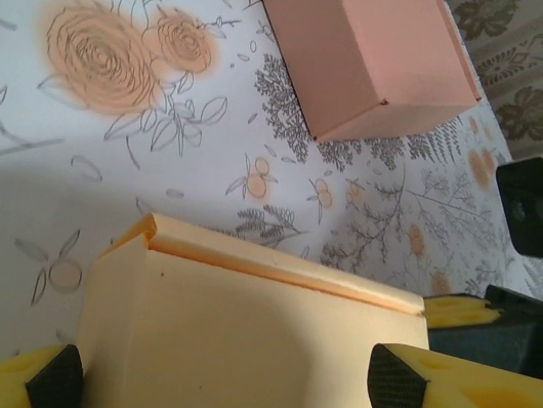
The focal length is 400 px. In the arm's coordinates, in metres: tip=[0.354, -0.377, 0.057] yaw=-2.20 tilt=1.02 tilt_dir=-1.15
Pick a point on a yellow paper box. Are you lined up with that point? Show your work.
Yellow paper box: pixel (246, 361)
Going straight down, the gripper lands at: (226, 364)
Error right in the picture ≈ 0.002 m
Error up in the picture ≈ 0.001 m
Picture right, in the arm's axes = (cos(yaw), sin(yaw)) = (cos(-2.20), sin(-2.20)) = (-0.589, -0.808)
Picture up, in the arm's axes = (-sin(yaw), cos(yaw)) = (0.808, -0.589)
Move = error right × picture right + error up × picture up = 0.002 × (-0.589, -0.808) + 0.001 × (0.808, -0.589) = (0.000, -0.002) m
New position = tip + move = (0.354, -0.377) + (0.000, -0.002) = (0.354, -0.379) m
Length of the move = √(0.000² + (-0.002)²) = 0.002 m
Lined up (within 0.02 m)? 0.002 < 0.02, so yes
